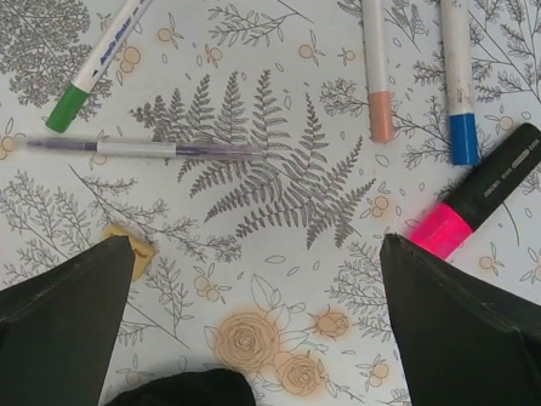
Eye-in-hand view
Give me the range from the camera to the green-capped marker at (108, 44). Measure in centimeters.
28.0
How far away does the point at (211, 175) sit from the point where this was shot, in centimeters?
29.9
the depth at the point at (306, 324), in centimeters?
30.9
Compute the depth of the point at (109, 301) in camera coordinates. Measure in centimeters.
12.7
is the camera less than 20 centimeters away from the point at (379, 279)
No.
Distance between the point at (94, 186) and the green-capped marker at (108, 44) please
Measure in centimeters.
8.8
